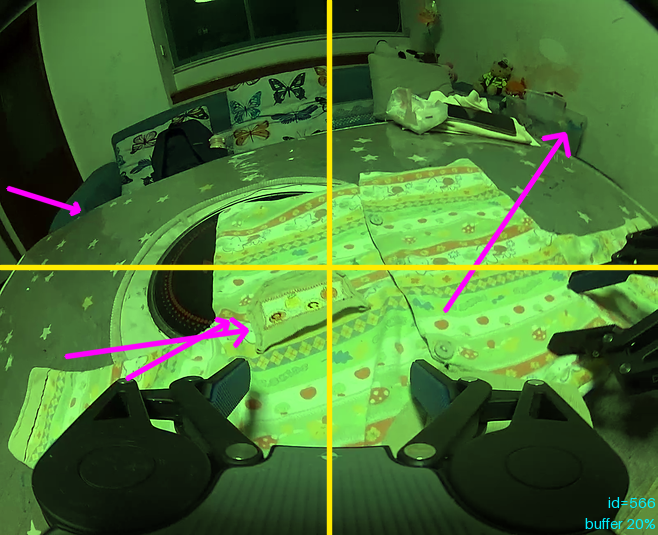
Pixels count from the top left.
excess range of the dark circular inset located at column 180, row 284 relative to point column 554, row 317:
0.095 metres
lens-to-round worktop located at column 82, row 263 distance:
0.340 metres
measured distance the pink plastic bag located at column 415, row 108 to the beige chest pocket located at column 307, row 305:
0.461 metres
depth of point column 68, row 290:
0.297 metres
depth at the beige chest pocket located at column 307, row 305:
0.231 metres
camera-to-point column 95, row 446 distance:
0.047 metres
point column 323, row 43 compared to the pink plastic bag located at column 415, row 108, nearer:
the pink plastic bag located at column 415, row 108
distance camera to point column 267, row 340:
0.206 metres
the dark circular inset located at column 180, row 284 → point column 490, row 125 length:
0.604 metres
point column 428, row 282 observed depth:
0.224 metres
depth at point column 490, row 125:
0.485 metres
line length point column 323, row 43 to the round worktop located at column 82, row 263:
2.555 metres
